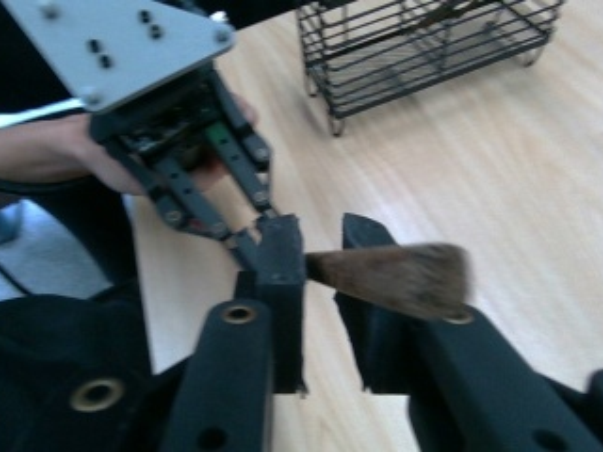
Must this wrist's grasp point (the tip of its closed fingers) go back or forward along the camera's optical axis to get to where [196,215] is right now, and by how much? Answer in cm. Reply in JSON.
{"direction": "forward", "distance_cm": 9.0}

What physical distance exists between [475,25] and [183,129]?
359mm

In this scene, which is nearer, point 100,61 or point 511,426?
point 511,426

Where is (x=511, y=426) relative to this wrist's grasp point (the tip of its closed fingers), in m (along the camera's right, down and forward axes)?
(0.022, 0.018, -0.062)

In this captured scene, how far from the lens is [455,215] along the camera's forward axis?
0.314 m

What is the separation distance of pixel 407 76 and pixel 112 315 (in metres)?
0.360

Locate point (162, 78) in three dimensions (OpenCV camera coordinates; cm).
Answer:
(-6.1, -6.5, 17.6)

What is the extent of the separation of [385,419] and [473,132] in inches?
9.53

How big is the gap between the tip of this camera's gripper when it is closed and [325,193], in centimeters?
23.7

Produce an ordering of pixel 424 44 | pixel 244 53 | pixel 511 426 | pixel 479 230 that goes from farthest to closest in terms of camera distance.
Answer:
1. pixel 244 53
2. pixel 424 44
3. pixel 479 230
4. pixel 511 426

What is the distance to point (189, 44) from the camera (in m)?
0.175

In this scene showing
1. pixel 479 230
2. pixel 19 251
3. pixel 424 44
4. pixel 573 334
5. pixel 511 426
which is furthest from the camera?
pixel 19 251

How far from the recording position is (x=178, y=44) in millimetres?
173

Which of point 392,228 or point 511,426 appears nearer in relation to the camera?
point 511,426

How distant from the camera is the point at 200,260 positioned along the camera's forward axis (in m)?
0.331

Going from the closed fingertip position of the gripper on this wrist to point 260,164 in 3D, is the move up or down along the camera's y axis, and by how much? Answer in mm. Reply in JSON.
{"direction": "up", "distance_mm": 38}

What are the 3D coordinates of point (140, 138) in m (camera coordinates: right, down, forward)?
(-0.082, -0.044, 0.203)

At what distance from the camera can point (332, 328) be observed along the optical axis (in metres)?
0.283

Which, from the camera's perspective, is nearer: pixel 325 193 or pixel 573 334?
pixel 573 334

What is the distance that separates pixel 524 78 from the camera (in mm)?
378

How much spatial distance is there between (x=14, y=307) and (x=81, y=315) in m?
0.061

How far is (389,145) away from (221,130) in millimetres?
193

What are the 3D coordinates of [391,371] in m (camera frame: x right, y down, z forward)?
(0.016, 0.027, 0.076)

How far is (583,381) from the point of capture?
0.795 feet

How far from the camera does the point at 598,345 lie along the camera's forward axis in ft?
0.825

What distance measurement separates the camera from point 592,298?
26.6cm
